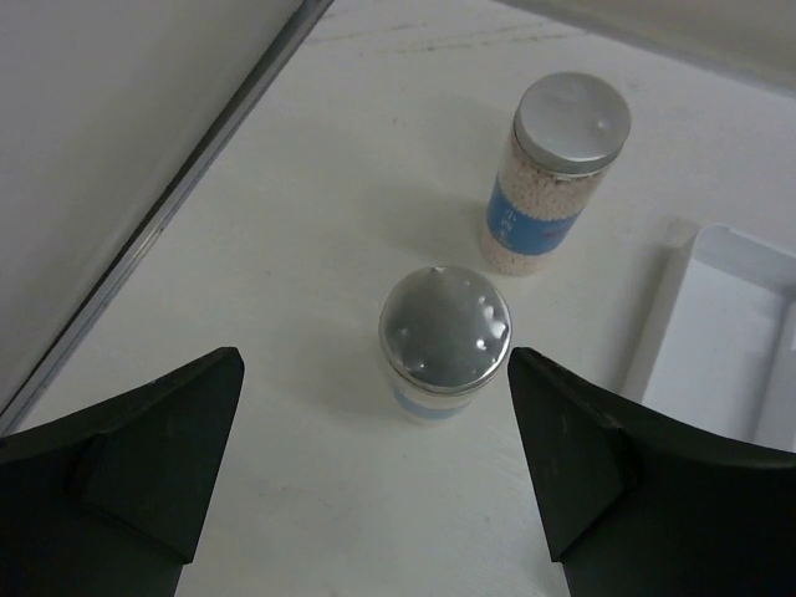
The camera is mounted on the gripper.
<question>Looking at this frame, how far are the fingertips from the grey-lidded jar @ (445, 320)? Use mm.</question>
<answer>The fingertips are 67mm from the grey-lidded jar @ (445, 320).</answer>
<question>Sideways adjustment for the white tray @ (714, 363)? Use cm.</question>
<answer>Something like 24.1cm right.</answer>
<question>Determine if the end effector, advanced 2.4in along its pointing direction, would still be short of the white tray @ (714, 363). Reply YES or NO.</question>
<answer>YES</answer>
